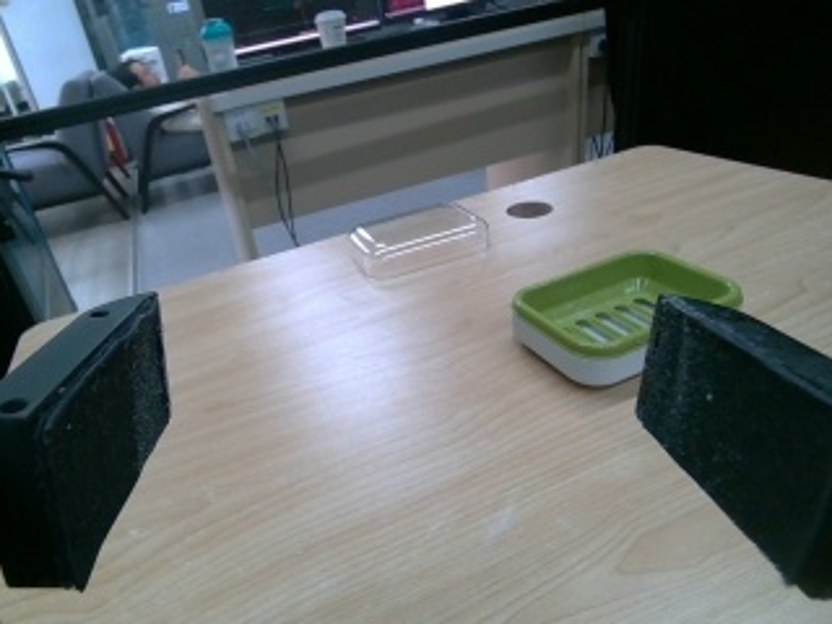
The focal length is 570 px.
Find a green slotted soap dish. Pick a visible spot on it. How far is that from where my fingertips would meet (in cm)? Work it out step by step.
Where the fingertips would meet: pixel (394, 349), depth ≈ 11.4 cm
Green slotted soap dish: pixel (586, 310), depth ≈ 41.2 cm
Forward = object depth − fingertip depth = 41.2 − 11.4 = 29.8 cm
Right of the fingertips ≈ 16.6 cm
Down from the fingertips ≈ -0.9 cm
Total distance = √(forward² + right² + down²) = √(29.8² + 16.6² + (-0.9)²) = 34.1 cm
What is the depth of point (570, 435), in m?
0.321
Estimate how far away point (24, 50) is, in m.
3.556
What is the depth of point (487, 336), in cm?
41.8
